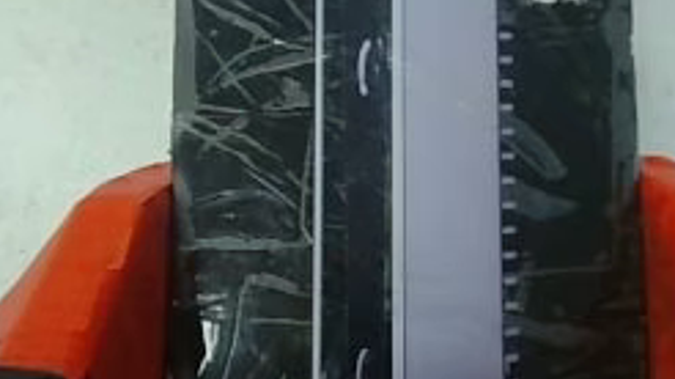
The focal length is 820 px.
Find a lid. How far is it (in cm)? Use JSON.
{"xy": [396, 92], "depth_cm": 10.8}
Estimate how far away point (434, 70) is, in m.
0.11
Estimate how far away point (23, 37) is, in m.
0.14
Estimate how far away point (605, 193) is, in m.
0.11
